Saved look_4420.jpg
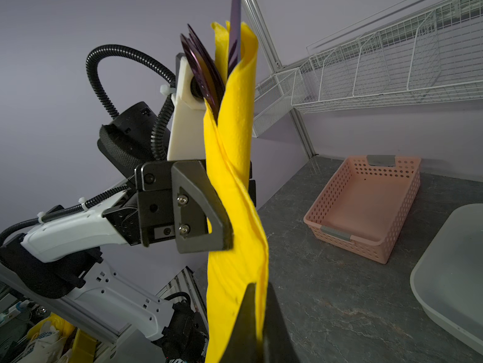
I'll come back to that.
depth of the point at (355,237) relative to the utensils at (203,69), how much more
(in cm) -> Around 32.9 cm.
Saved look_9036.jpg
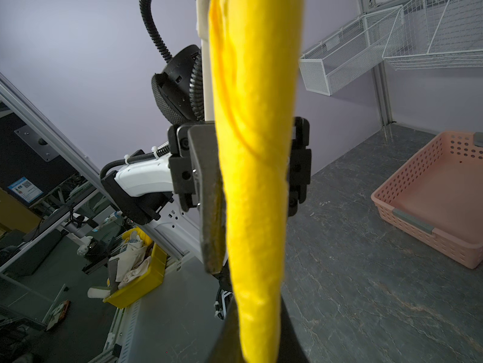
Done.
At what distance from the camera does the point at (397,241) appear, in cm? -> Around 46.8 cm.
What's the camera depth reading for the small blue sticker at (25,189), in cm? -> Around 68.5 cm.
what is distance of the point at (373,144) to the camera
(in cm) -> Around 74.4 cm.
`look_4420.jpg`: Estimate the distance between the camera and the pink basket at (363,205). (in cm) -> Around 60.3 cm.
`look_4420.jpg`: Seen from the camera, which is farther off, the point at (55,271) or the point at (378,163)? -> The point at (378,163).
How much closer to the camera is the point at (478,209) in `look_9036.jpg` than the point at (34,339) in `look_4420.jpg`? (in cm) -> 29.8 cm.
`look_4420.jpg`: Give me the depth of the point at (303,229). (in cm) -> Around 66.8 cm.
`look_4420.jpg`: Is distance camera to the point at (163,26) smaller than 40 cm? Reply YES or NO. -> NO.
